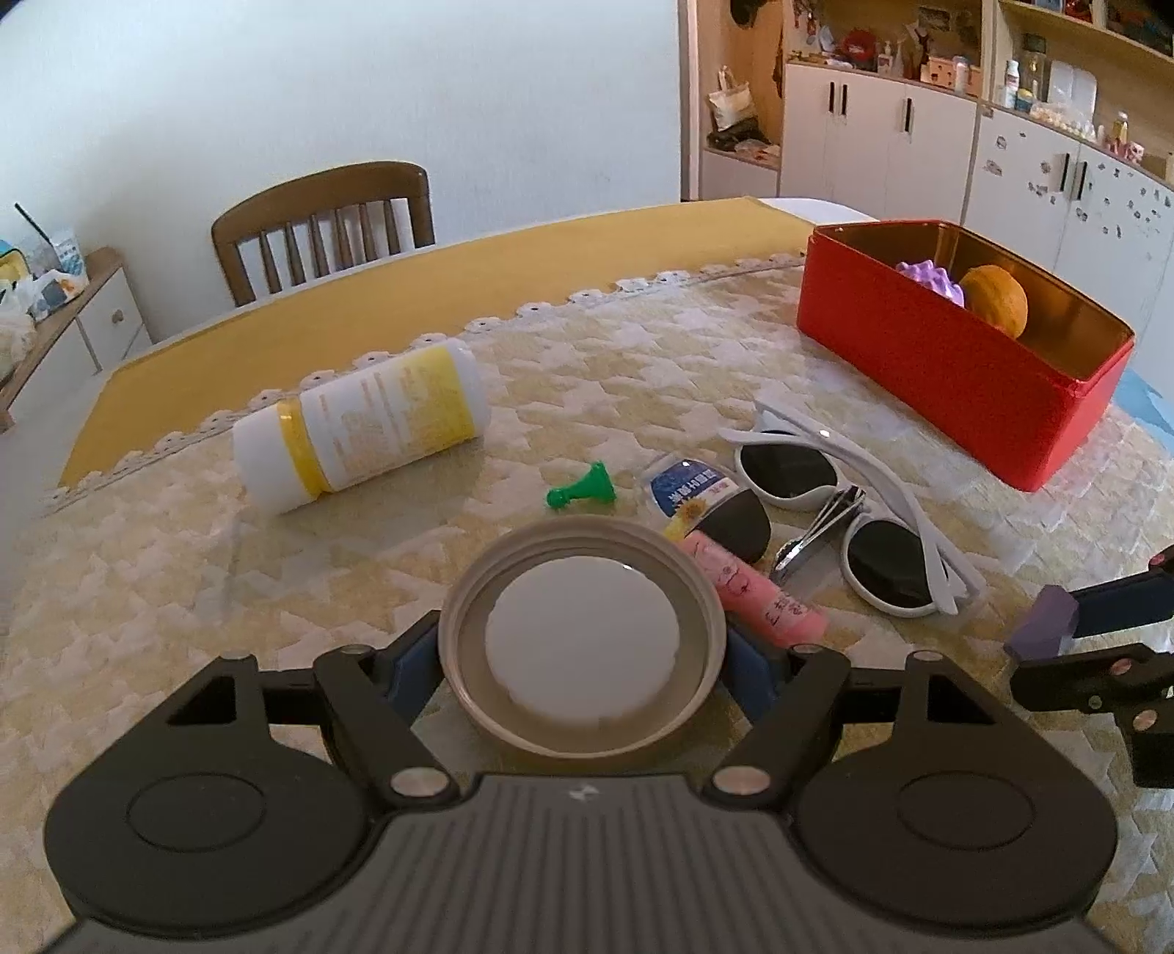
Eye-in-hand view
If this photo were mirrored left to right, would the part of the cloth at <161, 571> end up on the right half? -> yes
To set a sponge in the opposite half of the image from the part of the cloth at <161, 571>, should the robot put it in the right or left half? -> right
